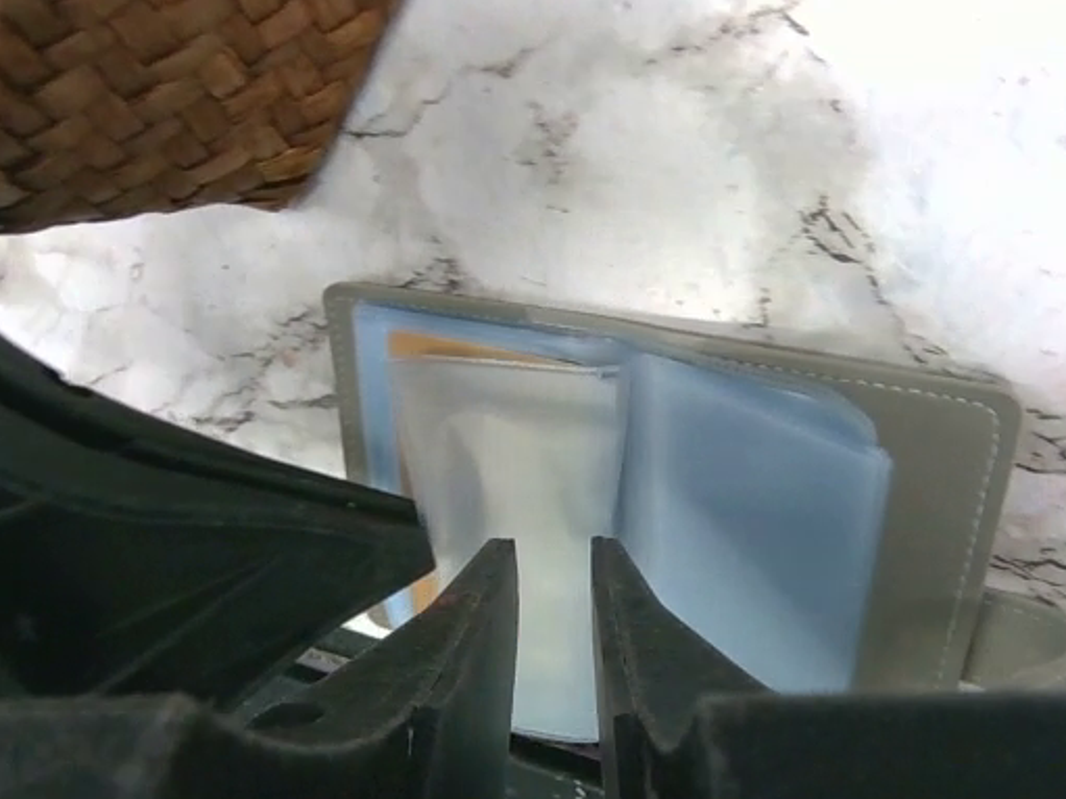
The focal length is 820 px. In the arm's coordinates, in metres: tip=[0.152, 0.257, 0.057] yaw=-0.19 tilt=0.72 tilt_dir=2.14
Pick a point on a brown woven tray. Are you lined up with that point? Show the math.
Brown woven tray: pixel (101, 82)
Going straight down, the gripper lands at: (648, 485)
Error right in the image: about -0.081 m
Error up in the image: about 0.082 m
Image right, in the arm's axes = (cos(yaw), sin(yaw)) = (cos(-0.19), sin(-0.19)) = (0.982, -0.189)
Image up, in the arm's axes = (-sin(yaw), cos(yaw)) = (0.189, 0.982)
Move = error right * image right + error up * image up = -0.081 * (0.982, -0.189) + 0.082 * (0.189, 0.982) = (-0.064, 0.096) m
Goal = tip + move = (0.152, 0.257) + (-0.064, 0.096) = (0.088, 0.353) m
Length of the move = sqrt((-0.064)^2 + 0.096^2) = 0.115 m
Lined up (within 0.02 m)? 0.115 >= 0.02, so no
